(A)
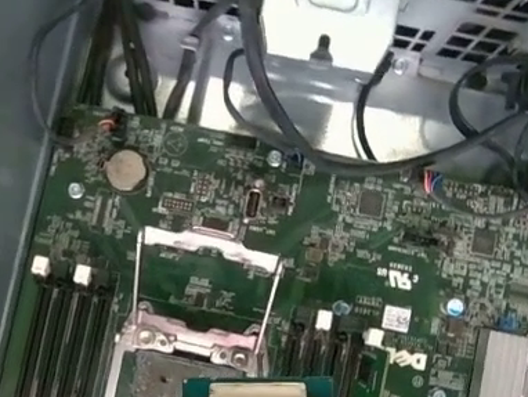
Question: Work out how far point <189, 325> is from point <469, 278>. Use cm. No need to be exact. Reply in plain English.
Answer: They're about 14 cm apart.

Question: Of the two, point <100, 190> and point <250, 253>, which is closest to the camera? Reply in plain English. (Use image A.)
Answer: Point <250, 253>, by the look of it.

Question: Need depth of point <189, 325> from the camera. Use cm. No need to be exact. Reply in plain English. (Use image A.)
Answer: Roughly 26 cm from the viewpoint.

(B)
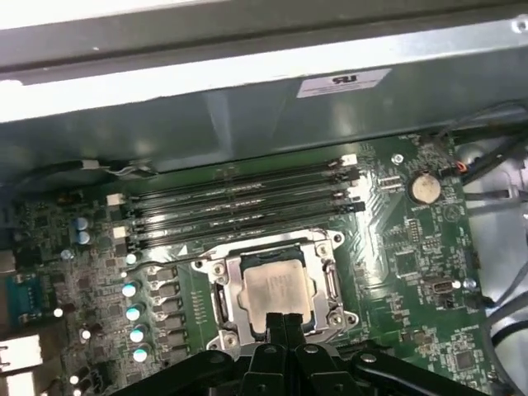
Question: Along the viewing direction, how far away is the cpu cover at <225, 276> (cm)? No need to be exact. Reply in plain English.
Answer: I'd say 21 cm.

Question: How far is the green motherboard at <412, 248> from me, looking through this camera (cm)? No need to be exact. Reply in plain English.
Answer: Depth: 23 cm.

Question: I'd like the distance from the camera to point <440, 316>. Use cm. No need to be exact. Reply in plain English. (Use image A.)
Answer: Approximately 27 cm.

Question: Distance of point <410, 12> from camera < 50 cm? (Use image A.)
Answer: yes

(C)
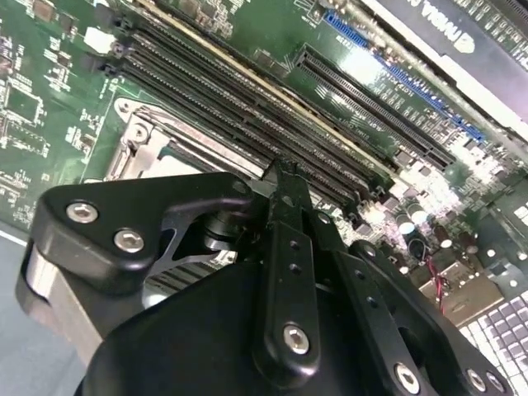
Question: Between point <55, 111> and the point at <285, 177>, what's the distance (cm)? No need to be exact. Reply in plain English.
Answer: I'd say 12 cm.

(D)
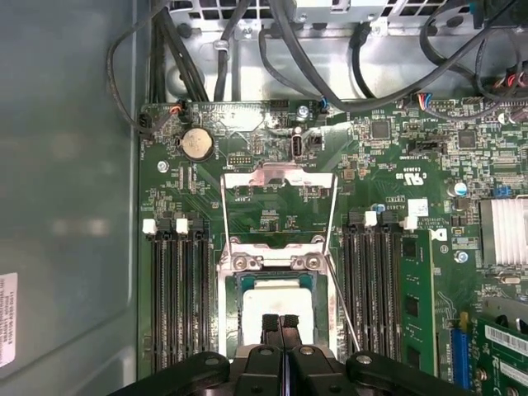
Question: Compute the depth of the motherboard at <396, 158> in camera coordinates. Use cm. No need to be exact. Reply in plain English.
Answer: Approximately 22 cm.

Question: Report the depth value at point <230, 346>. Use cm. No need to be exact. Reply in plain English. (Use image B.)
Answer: The camera is 21 cm from point <230, 346>.

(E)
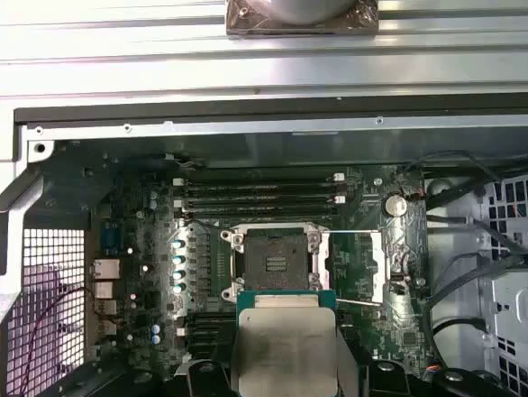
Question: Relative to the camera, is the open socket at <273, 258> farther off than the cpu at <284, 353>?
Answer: yes

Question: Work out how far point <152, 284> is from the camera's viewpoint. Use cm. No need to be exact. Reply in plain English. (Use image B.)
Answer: Maybe 21 cm.

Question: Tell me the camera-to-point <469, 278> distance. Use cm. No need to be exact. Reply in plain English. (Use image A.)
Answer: I'd estimate 27 cm.

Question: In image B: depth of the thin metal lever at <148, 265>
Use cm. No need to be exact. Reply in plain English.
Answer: 21 cm, roughly.

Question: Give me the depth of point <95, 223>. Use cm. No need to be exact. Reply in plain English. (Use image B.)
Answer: 21 cm, roughly.

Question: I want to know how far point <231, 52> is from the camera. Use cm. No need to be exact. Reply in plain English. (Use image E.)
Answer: 38 cm or so.

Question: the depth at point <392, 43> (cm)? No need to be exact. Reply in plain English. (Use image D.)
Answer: About 24 cm.

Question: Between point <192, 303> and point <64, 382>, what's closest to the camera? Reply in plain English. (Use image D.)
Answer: I'd say point <64, 382>.

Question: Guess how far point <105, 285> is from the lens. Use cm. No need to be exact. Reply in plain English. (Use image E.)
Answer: Roughly 31 cm from the viewpoint.

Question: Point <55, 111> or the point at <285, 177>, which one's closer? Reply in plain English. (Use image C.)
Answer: The point at <285, 177> is closer to the camera.

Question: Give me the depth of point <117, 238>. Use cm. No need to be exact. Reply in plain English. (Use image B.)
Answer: Approximately 20 cm.

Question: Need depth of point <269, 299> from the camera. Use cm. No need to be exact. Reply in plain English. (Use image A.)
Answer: Approximately 27 cm.

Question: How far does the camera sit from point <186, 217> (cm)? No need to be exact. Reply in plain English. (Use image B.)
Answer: 21 cm from the camera.

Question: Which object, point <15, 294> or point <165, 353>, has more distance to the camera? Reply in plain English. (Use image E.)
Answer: Point <165, 353> lies farther out.

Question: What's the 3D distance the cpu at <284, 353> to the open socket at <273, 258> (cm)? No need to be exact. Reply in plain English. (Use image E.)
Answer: About 18 cm.

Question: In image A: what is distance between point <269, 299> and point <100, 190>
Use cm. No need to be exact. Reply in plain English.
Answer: Just about 10 cm.

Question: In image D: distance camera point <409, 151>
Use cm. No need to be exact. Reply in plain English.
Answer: It's about 22 cm away.

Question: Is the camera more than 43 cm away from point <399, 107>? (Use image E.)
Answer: no

